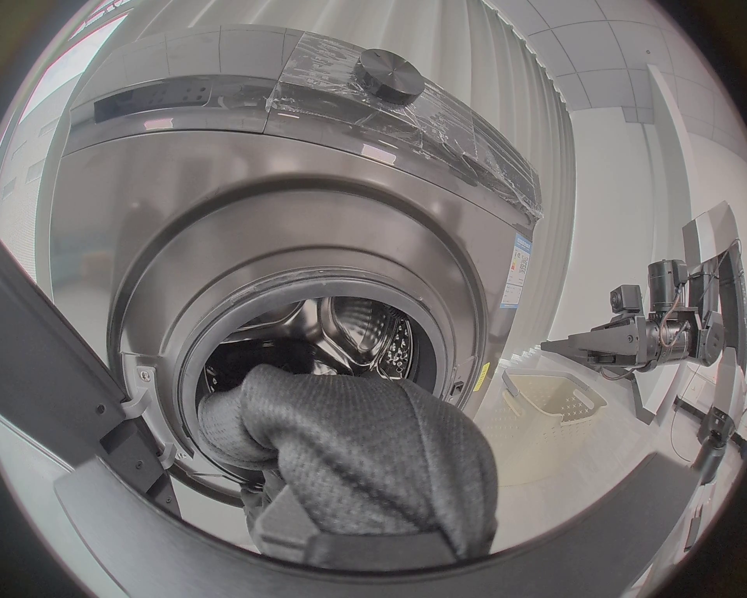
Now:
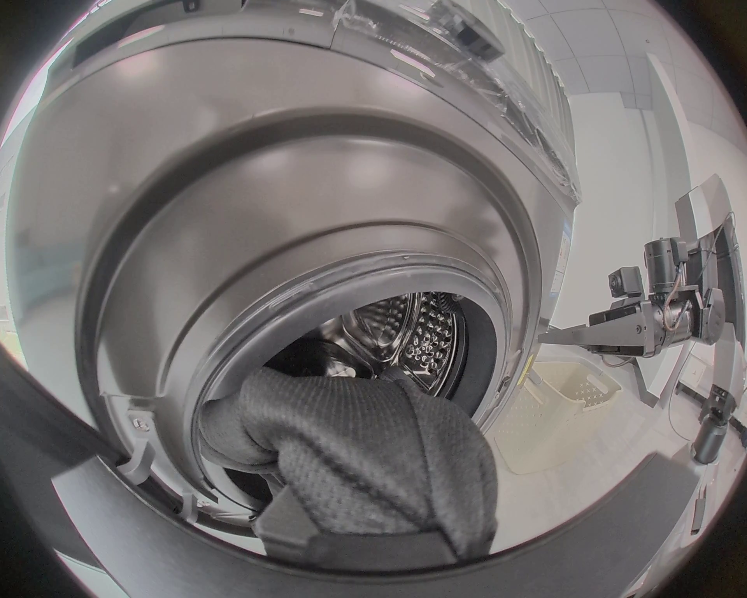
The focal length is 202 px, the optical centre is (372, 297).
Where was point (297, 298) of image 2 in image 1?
[248, 301]
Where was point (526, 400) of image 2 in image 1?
[505, 412]
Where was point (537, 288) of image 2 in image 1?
[482, 301]
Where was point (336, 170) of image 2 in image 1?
[272, 221]
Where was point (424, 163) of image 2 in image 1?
[338, 207]
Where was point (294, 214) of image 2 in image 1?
[247, 250]
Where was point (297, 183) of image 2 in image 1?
[248, 231]
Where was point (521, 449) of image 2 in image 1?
[499, 461]
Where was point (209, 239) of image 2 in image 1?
[199, 264]
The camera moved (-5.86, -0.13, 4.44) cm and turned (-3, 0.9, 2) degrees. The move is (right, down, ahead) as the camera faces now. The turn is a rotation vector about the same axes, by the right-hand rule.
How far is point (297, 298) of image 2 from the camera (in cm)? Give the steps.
Same point in image 1: (248, 301)
Lens distortion: too large to triangulate
Depth by eye ~ 8.7 cm
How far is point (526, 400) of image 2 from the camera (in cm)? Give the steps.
Same point in image 1: (505, 412)
Lens distortion: too large to triangulate
Depth by eye ~ 48.9 cm
